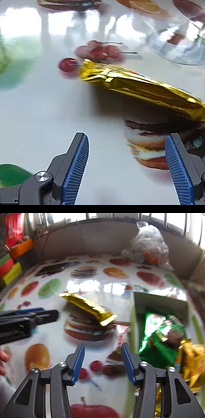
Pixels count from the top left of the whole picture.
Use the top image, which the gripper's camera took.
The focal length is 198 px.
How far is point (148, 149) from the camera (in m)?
0.159
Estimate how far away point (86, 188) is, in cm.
12.8
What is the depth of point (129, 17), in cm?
25.7
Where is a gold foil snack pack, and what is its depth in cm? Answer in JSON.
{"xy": [145, 92], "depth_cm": 16.8}
